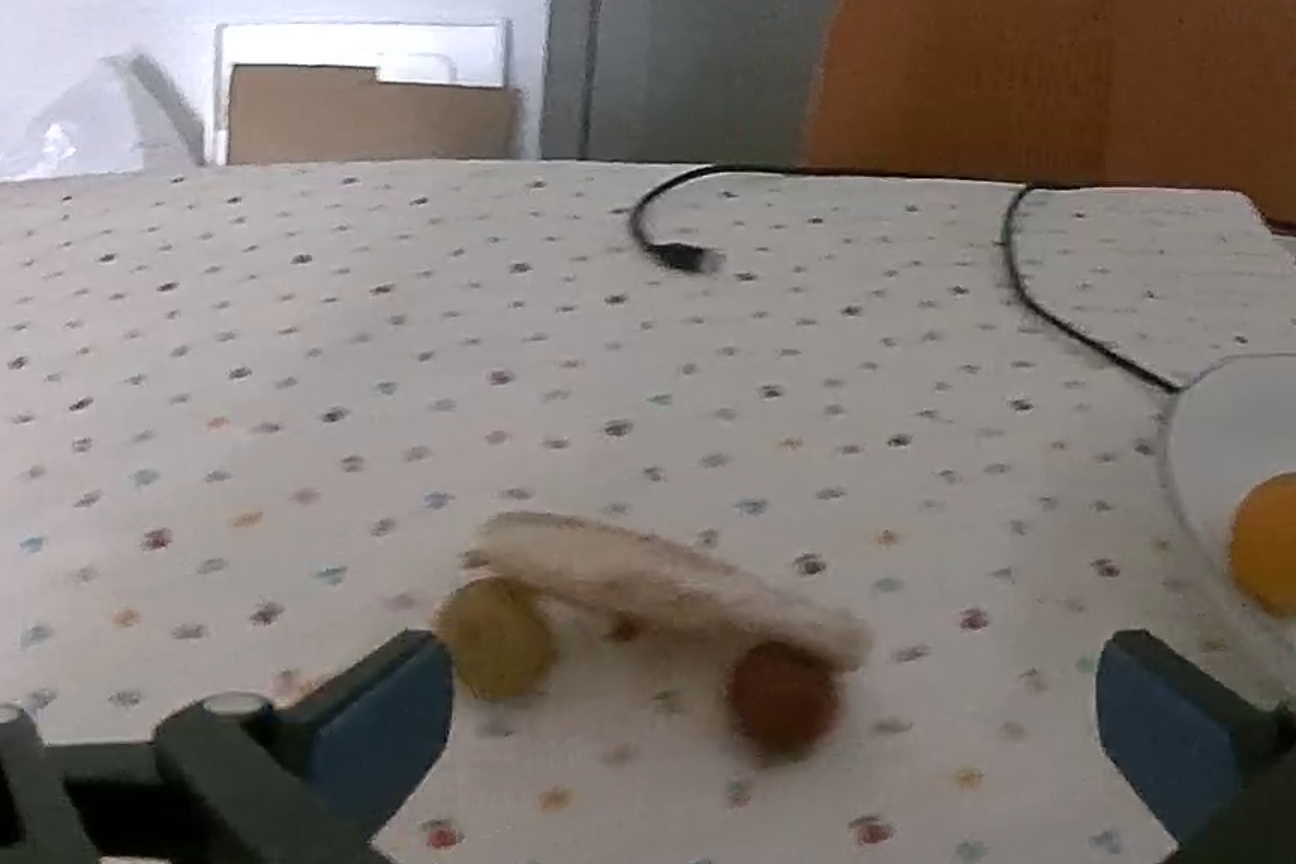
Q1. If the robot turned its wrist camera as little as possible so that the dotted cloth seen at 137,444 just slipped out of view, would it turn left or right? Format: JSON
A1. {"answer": "right"}

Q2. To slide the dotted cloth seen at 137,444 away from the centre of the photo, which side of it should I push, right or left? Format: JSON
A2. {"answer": "right"}

